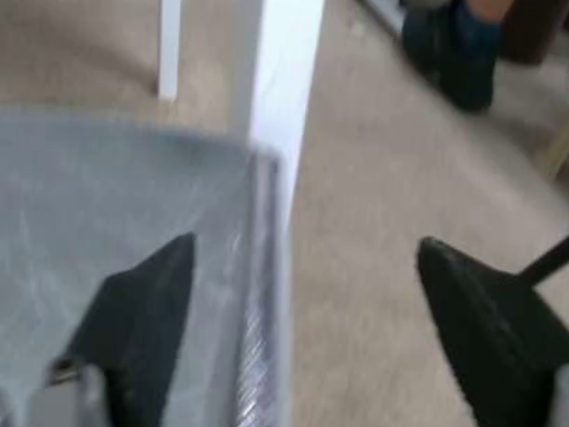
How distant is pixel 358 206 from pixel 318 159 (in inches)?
4.15

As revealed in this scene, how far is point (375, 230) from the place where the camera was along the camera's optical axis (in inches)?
24.15

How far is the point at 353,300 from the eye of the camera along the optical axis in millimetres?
515

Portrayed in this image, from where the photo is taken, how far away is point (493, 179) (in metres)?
0.779

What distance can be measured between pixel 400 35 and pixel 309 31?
3.369ft

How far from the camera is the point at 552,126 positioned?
1.002m

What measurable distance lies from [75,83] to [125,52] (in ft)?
0.458

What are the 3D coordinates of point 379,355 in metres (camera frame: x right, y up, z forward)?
(0.099, -0.111, 0.467)

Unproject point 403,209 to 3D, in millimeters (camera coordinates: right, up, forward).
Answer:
(173, 3, 663)

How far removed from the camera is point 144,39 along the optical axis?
90.3 centimetres

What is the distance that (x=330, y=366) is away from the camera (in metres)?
0.445

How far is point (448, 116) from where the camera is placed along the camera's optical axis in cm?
92.1

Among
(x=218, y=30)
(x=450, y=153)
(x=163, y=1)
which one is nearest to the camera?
(x=163, y=1)

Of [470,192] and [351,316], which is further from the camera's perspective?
[470,192]

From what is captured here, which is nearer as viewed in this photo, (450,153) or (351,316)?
(351,316)

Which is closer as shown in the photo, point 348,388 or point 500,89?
point 348,388

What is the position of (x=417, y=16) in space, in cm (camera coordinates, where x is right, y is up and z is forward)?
(30.9, 34.1, 107.7)

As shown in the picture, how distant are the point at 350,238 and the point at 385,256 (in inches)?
1.89

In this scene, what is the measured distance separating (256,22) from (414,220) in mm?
494

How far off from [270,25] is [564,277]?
0.596 meters

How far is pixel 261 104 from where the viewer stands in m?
0.211

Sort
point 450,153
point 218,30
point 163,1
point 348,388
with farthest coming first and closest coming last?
point 218,30 → point 450,153 → point 163,1 → point 348,388

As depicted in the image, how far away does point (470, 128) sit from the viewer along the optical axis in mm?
908
